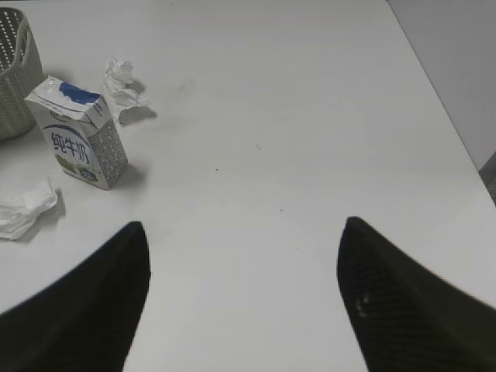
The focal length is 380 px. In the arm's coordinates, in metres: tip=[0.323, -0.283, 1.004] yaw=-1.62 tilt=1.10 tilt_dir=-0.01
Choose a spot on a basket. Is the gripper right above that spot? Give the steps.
Basket: at (21, 74)
Going straight down, the gripper lands: below the image
Error right in the image ≈ -0.265 m
Error up in the image ≈ 0.313 m
Image right, in the arm's axes = (cos(yaw), sin(yaw)) = (cos(-1.62), sin(-1.62)) = (-0.049, -0.999)
Image up, in the arm's axes = (-sin(yaw), cos(yaw)) = (0.999, -0.049)
Move = error right · image right + error up · image up = -0.265 · (-0.049, -0.999) + 0.313 · (0.999, -0.049) = (0.326, 0.249) m
Target = tip + move = (0.323, -0.283) + (0.326, 0.249) = (0.649, -0.034) m
Distance to move = √(0.326² + 0.249²) = 0.410 m
Lined up (within 0.02 m)? 0.410 ≥ 0.02, so no
